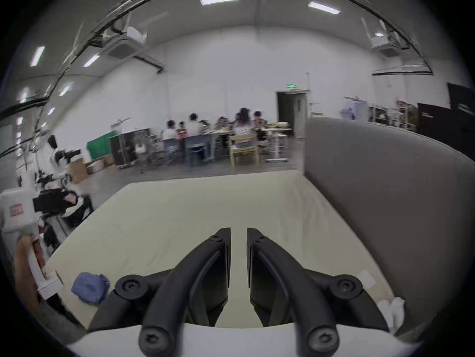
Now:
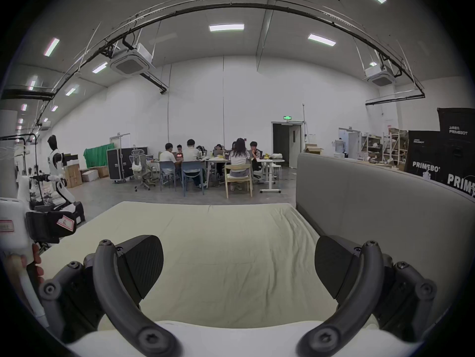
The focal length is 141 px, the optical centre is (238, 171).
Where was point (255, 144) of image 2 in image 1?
[259, 114]
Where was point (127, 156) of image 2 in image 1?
[130, 140]
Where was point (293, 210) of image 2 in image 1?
[301, 177]
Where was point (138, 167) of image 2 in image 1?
[142, 149]
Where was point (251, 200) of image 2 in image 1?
[258, 169]
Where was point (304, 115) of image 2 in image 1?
[309, 84]
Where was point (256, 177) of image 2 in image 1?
[261, 147]
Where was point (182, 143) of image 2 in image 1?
[184, 118]
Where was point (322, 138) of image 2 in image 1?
[328, 107]
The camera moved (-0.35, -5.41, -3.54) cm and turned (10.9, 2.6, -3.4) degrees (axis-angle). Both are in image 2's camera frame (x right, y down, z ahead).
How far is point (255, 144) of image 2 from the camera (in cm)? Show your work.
Same point in image 1: (259, 114)
Lens distortion: small
Without the rotation = (259, 114) rotated by (-10.9, -2.6, 3.4) degrees = (254, 145)
Parallax in x = 254 − 255 = -1 px, too small to triangulate
Depth by eye ≈ 420.4 cm
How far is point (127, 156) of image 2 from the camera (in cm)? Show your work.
Same point in image 1: (130, 140)
Lens distortion: too large to triangulate
Depth by eye ≈ 446.3 cm
